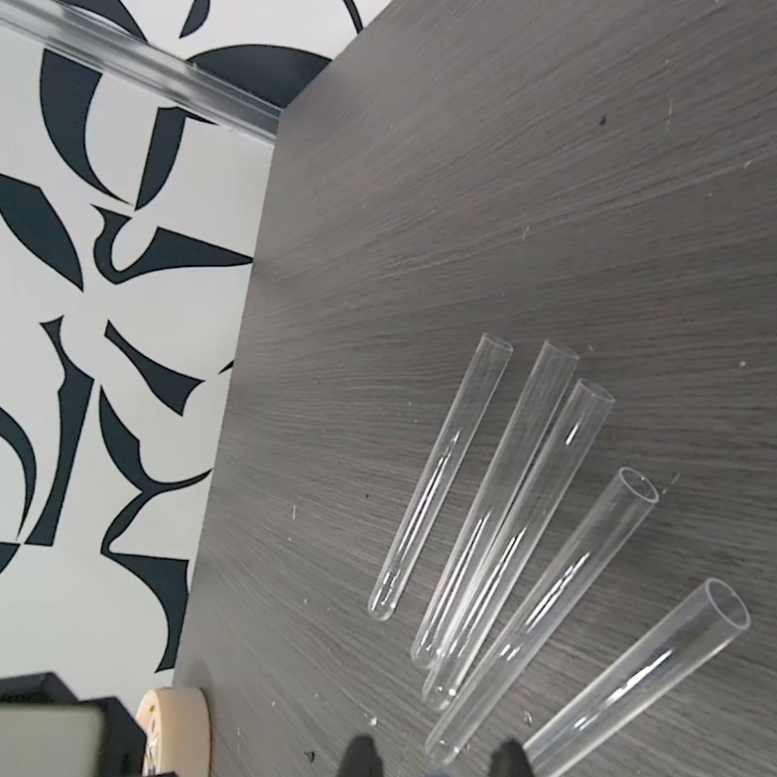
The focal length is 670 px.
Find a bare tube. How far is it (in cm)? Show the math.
Pixel: (557, 363)
Edge pixels: (420, 666), (563, 348)
Size in pixels = sqrt((563 - 420)^2 + (666 - 348)^2) = 349 px
Real size ≈ 15.0 cm
Depth = focal length * real size / size in pixels = 670 * 15.0 / 349 = 28.8 cm
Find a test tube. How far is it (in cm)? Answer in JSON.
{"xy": [709, 619], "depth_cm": 19.5}
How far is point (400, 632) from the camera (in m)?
0.329
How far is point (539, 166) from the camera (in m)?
0.314
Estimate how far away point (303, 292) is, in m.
0.562
